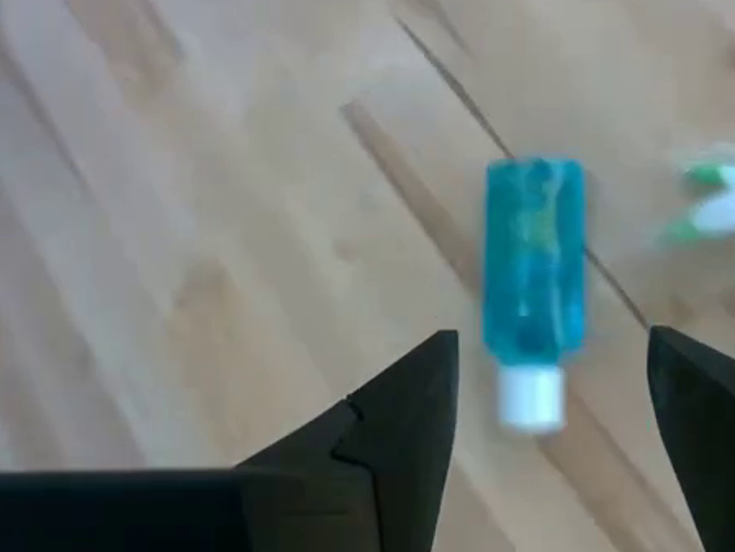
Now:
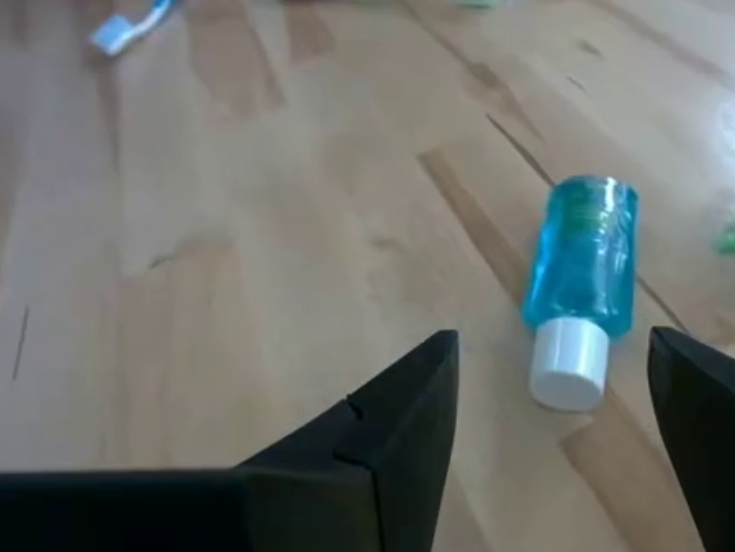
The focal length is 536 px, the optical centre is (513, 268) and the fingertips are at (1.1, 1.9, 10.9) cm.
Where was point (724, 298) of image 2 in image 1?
[680, 272]
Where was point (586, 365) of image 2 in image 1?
[542, 411]
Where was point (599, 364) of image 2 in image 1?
[555, 404]
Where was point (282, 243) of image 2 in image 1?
[262, 264]
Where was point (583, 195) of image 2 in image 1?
[519, 198]
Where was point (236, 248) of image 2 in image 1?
[230, 278]
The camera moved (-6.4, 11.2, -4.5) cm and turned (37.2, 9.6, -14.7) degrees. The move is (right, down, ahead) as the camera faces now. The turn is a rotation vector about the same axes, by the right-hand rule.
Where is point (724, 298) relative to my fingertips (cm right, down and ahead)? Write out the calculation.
Same point in image 1: (680, 272)
Lens distortion: small
With the camera's turn undone = (680, 272) rotated by (-37.2, -9.6, 14.7) degrees = (555, 715)
Disparity in y = 715 − 298 = 417 px
Pixels from centre = 715 − 268 = 447 px
Depth = (focal length × move down − pixels from centre × move ahead) / disparity = (536 × 11.2 − 447 × (-4.5)) / 417 = (6003.2 − (-2011.5)) / 417 = 8014.7 / 417 = 19.2 cm
Right of the camera = (x − centre x) × depth / focal length = (724 − 513) × 19.2 / 536 = 7.6 cm
Down from the camera = (y − centre y) × depth / focal length = (298 − 268) × 19.2 / 536 = 1.1 cm
From the fingertips = (right, down, depth) − fingertips = (7.6, 1.1, 19.2) − (1.1, 1.9, 10.9) = (6.5, -0.8, 8.3) cm
Is that point where the fingertips would close? no
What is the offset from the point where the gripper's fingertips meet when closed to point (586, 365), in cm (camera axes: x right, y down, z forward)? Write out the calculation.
Same point in image 1: (542, 411)
Lens distortion: small
With the camera's turn undone = (542, 411) rotated by (-37.2, -9.6, 14.7) degrees = (315, 950)
Disparity in y = 950 − 365 = 585 px
Pixels from centre = 950 − 268 = 682 px
Depth = (focal length × move down − pixels from centre × move ahead) / disparity = (536 × 11.2 − 682 × (-4.5)) / 585 = (6003.2 − (-3069)) / 585 = 9072.2 / 585 = 15.5 cm
Right of the camera = (x − centre x) × depth / focal length = (586 − 513) × 15.5 / 536 = 2.1 cm
Down from the camera = (y − centre y) × depth / focal length = (365 − 268) × 15.5 / 536 = 2.8 cm
From the fingertips = (right, down, depth) − fingertips = (2.1, 2.8, 15.5) − (1.1, 1.9, 10.9) = (1.0, 0.9, 4.6) cm
Is that point where the fingertips would close? no
